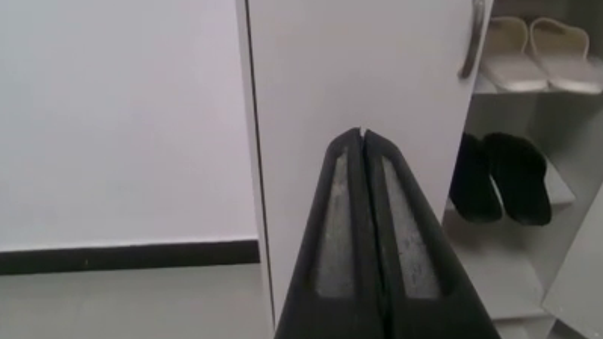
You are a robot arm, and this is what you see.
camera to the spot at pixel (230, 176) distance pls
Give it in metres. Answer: 0.937
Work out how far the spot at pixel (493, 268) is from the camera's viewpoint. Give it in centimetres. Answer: 90.8
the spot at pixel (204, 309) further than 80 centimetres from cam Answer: yes
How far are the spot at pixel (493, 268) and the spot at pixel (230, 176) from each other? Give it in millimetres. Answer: 523
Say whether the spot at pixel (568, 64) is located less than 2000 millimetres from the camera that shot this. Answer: yes
